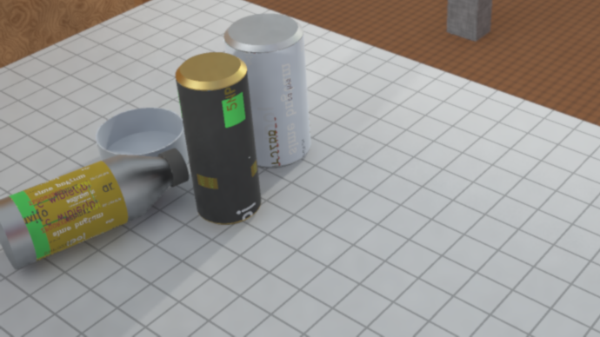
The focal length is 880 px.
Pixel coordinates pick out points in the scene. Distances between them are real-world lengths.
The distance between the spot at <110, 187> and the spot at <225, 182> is 0.089 metres.
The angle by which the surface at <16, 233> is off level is 57 degrees.
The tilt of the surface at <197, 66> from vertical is 90 degrees.
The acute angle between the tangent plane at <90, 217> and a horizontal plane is 79 degrees.
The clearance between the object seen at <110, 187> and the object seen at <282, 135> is 0.060 metres.
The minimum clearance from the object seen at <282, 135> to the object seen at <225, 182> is 0.029 metres.
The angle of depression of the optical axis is 36 degrees.
